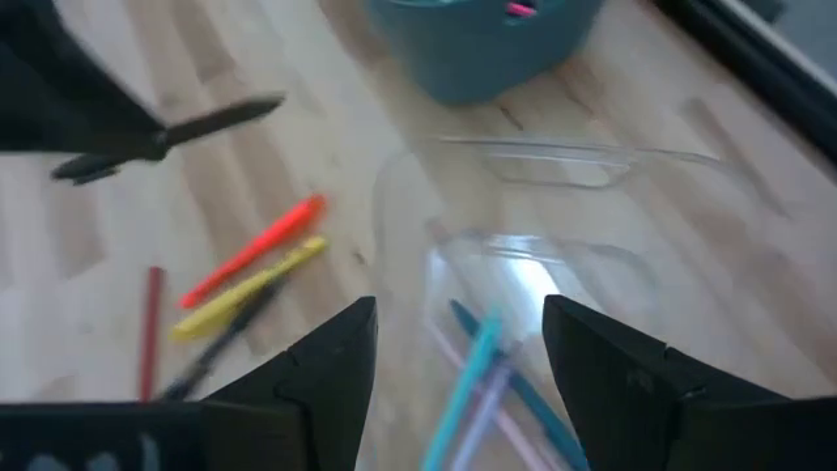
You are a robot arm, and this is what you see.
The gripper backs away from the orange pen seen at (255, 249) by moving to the right.
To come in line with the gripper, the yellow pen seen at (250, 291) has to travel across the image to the right.
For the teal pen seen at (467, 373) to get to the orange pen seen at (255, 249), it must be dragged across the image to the left.
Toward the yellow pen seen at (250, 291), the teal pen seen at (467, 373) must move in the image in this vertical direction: up.
